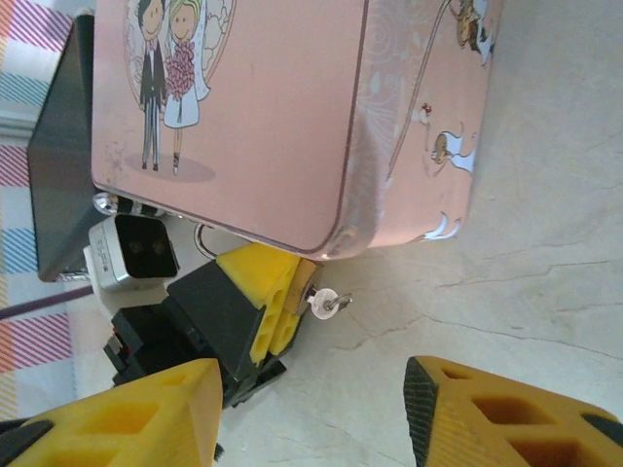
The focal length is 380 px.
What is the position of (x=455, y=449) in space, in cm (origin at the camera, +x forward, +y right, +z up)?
(6.3, 2.5, -3.6)

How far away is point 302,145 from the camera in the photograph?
0.401 ft

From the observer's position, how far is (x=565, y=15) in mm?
142

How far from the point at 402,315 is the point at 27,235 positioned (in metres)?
0.808

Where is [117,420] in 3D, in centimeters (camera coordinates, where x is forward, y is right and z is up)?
(7.2, -3.6, -3.5)

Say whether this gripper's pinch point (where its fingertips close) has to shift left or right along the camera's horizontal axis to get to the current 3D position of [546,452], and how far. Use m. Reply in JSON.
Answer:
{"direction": "right", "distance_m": 0.036}

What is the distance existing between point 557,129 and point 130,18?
223mm

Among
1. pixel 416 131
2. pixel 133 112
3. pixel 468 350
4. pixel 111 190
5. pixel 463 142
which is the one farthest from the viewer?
pixel 111 190

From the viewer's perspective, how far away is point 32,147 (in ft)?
1.651

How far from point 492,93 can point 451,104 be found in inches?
1.46

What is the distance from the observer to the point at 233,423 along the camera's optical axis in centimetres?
31.5

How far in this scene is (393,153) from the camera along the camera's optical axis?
0.119 metres

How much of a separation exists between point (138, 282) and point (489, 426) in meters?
0.202

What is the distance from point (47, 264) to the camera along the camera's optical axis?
46.7 centimetres

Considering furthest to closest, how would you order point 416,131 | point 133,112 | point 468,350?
point 133,112
point 468,350
point 416,131

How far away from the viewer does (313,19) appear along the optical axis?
0.380ft

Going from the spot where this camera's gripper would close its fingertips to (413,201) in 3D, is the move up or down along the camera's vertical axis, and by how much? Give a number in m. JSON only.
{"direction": "up", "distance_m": 0.047}

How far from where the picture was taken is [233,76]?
5.79 inches

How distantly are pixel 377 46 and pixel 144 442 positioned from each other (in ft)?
0.348

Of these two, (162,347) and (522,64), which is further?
(162,347)

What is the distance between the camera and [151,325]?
0.192m

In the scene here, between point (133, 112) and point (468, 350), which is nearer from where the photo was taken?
point (468, 350)

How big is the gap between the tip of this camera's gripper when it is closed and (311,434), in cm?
18.2

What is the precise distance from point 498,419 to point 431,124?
95 mm

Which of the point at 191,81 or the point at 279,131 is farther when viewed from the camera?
the point at 191,81

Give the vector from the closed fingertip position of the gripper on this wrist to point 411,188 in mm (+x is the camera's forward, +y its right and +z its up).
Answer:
(37, 34, 51)

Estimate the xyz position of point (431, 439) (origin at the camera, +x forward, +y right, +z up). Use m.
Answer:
(0.075, 0.025, -0.040)
